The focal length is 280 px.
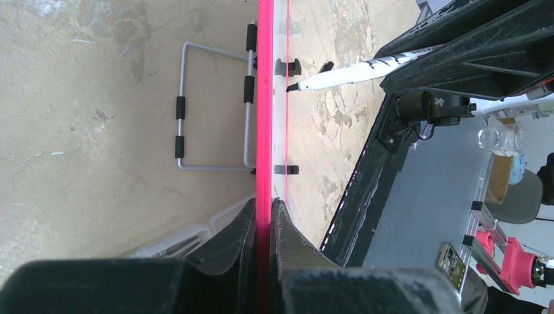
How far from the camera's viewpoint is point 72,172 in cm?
27.3

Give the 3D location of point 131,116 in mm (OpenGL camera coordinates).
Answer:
(-164, 47, -305)

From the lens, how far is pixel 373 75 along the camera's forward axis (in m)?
0.142

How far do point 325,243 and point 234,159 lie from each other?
0.224m

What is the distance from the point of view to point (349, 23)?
1.711 feet

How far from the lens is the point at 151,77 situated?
31.6 centimetres

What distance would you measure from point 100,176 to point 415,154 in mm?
617

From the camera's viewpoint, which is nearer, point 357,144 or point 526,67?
point 526,67

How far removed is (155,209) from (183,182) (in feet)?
0.144

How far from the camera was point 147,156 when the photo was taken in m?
0.314

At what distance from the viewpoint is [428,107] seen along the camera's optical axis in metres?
0.521

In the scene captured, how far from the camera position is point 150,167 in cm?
31.6

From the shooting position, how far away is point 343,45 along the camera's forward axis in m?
0.512

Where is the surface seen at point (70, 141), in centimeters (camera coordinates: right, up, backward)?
(-20.7, 1.8, -27.2)

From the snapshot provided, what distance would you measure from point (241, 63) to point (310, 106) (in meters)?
0.137

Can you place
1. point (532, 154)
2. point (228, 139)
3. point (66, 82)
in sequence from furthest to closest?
1. point (532, 154)
2. point (228, 139)
3. point (66, 82)

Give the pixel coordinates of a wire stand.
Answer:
[215, 108]

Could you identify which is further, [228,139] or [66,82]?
[228,139]
